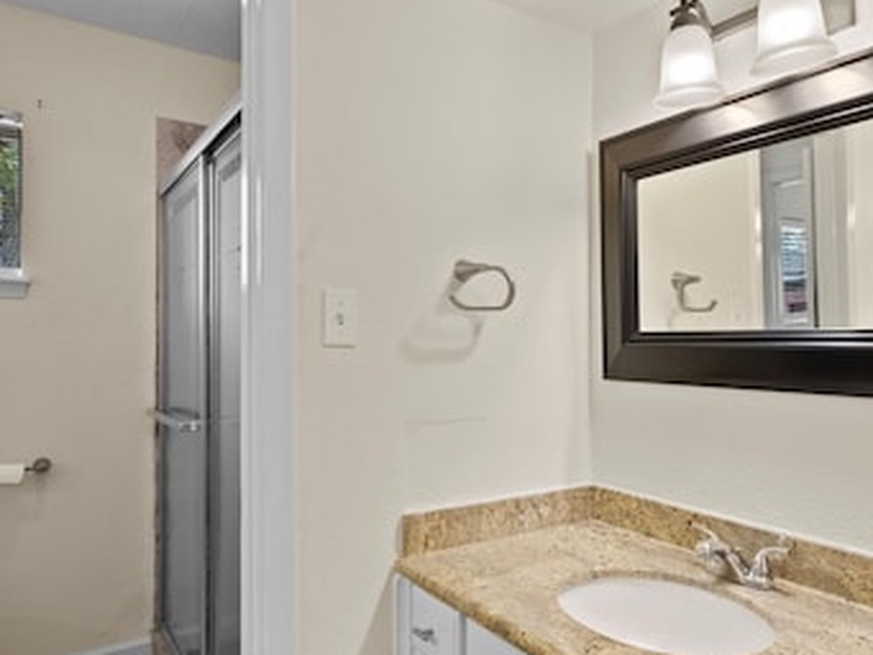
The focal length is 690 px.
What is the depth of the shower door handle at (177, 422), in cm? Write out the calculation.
Edges: (152, 418), (202, 425)
True size ≈ 17.2 cm
Apparent size = sqrt((202 - 152)^2 + (425 - 418)^2) = 50 px
Depth = focal length * true size / apparent size = 690 * 17.2 / 50 = 237.4 cm
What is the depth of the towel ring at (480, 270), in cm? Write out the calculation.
Edges: (446, 286), (517, 286)
True size ≈ 15.7 cm
Apparent size = 517 - 446 = 71 px
Depth = focal length * true size / apparent size = 690 * 15.7 / 71 = 152.6 cm
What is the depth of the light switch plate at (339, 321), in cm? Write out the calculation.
Edges: (339, 288), (339, 348)
True size ≈ 12.2 cm
Apparent size = 348 - 288 = 60 px
Depth = focal length * true size / apparent size = 690 * 12.2 / 60 = 140.3 cm
